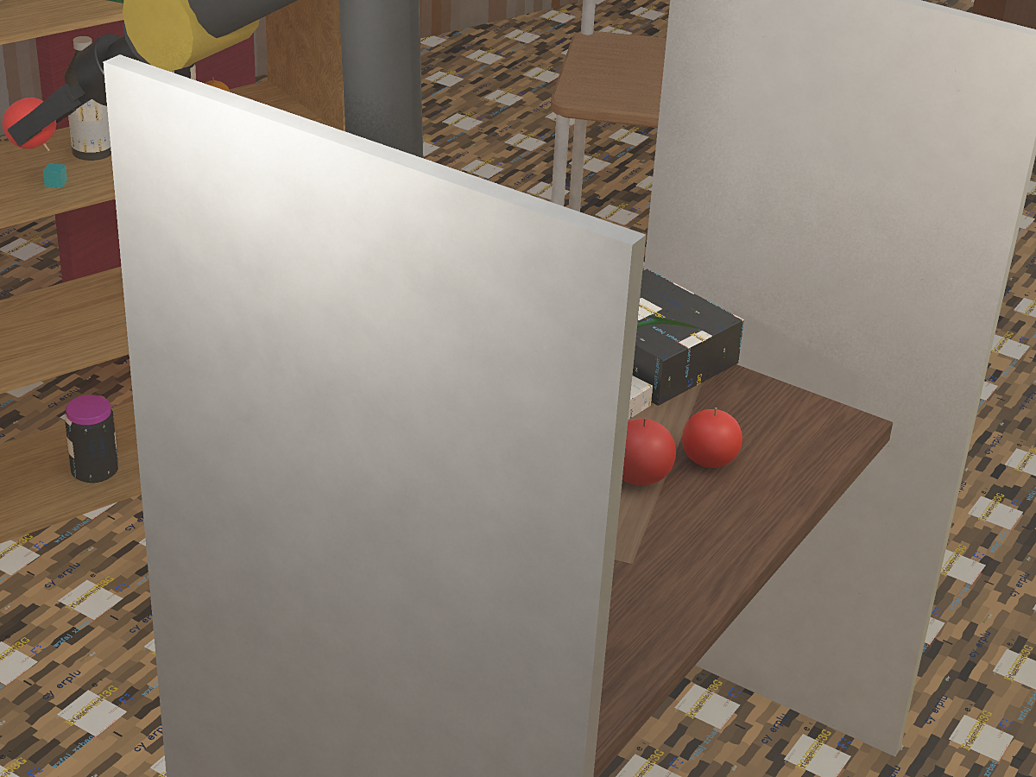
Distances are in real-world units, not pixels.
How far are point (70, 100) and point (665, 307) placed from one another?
743mm

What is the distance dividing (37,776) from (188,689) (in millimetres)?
906

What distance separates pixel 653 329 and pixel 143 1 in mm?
703

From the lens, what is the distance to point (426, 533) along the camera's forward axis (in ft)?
5.092

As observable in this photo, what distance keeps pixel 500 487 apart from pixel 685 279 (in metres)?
1.169

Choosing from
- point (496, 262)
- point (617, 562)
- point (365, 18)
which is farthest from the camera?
point (617, 562)

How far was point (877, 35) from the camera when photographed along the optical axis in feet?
7.376

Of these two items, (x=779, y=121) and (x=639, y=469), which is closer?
(x=639, y=469)

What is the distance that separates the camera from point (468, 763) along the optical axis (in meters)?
1.666

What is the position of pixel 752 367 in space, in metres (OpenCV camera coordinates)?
(0.342, -0.031, 2.592)

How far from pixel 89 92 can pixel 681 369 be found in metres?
0.752

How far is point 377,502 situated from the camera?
157.0 cm

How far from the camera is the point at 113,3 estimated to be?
279.8 centimetres

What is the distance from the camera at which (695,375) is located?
2146 millimetres

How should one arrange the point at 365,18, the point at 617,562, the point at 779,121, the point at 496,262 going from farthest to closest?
1. the point at 779,121
2. the point at 617,562
3. the point at 365,18
4. the point at 496,262

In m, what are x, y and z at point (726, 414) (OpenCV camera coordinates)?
(0.235, 0.030, 2.002)

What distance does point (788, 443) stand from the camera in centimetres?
206.6

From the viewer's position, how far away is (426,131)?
15.016ft

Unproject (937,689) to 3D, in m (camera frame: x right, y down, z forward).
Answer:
(0.686, 0.492, 2.910)

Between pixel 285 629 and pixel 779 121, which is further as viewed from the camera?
pixel 779 121

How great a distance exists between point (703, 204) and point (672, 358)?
48.2 cm

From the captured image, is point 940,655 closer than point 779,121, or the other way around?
point 779,121

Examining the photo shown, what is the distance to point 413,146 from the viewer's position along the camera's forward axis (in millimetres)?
1756
